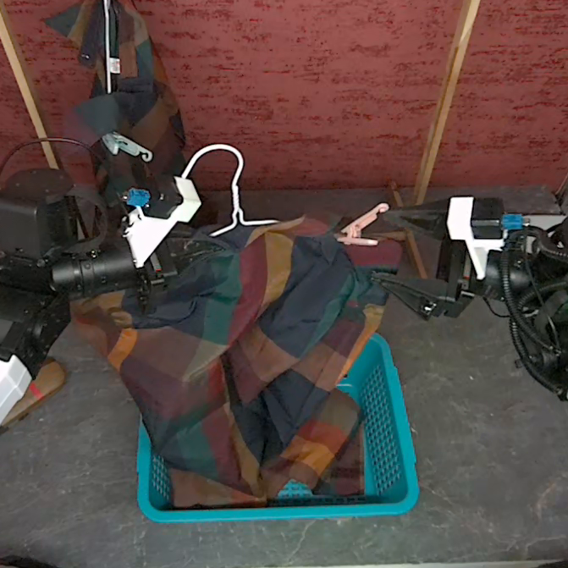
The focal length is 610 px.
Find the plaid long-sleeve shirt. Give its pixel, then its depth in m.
(234, 355), 0.768 m
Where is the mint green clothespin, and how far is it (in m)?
(114, 141), 0.698 m
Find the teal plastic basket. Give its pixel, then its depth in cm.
(391, 479), 81.6 cm
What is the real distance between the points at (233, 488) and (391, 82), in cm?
70.5
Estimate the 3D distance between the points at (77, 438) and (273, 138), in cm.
62.1
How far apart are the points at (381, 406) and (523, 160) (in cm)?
62.3
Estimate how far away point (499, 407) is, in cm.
95.0
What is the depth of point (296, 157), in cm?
119.3
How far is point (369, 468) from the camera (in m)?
0.878
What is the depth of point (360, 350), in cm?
70.9
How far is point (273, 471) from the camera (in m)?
0.846
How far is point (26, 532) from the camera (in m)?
0.828
